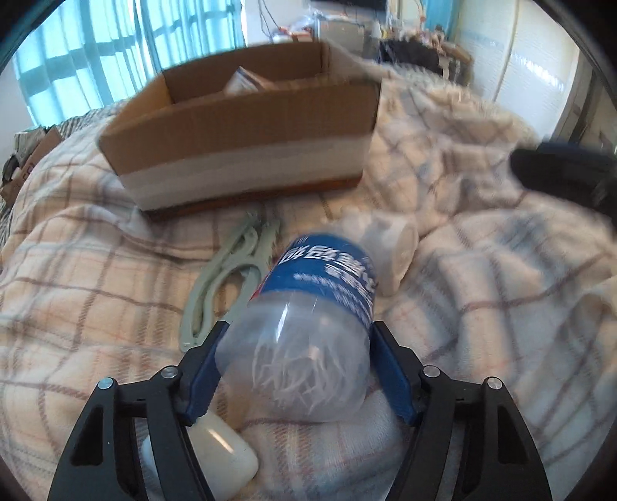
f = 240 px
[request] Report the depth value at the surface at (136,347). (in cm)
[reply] ~11.2 centimetres
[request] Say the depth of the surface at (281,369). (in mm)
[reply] ~74 millimetres
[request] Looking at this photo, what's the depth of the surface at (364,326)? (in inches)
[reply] ~3.6 inches
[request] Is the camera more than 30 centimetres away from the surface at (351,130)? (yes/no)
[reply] no
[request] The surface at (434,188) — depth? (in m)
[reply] ~0.178 metres
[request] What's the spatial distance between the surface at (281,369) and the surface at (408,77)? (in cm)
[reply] ~64.6 centimetres
